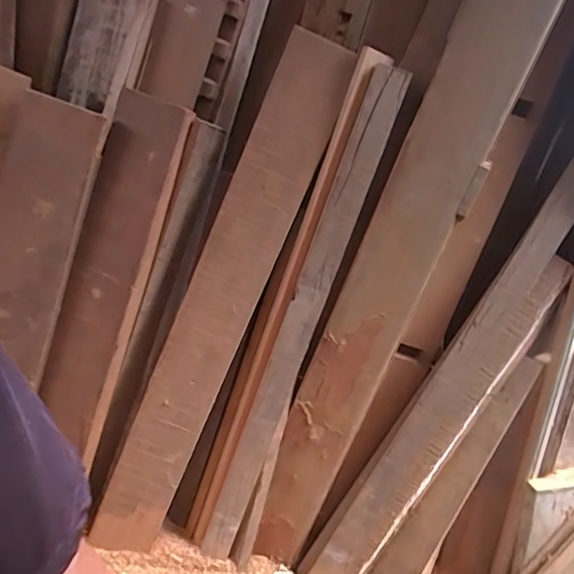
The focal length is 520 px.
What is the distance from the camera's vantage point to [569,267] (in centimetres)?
83.2

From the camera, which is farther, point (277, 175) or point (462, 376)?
point (462, 376)

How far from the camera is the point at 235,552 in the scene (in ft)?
3.140

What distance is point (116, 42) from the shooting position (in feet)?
2.779

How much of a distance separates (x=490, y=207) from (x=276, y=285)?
36.3 cm

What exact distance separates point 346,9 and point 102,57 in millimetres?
401

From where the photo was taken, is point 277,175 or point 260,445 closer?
point 277,175

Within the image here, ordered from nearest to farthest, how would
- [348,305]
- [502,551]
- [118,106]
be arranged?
1. [118,106]
2. [348,305]
3. [502,551]

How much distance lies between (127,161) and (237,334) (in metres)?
0.309

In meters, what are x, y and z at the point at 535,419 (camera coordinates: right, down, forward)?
(0.435, 0.232, 0.917)

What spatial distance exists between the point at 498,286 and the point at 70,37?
81.1cm

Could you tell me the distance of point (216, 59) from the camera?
782 mm

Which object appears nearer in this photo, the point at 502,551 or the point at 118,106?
the point at 118,106

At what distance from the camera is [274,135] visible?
782 mm

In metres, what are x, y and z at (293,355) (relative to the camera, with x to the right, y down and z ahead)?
(0.011, 0.111, 0.855)

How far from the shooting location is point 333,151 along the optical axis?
0.762m

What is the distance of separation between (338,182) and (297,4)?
296mm

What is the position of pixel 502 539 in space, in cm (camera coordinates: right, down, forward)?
(41.0, 48.0, 99.5)

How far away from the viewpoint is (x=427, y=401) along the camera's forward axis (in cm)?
89.4

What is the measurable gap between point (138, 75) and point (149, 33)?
75mm

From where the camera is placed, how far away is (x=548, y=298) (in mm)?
838

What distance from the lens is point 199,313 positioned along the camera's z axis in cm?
83.4

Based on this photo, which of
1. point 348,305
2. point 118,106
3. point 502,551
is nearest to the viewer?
point 118,106
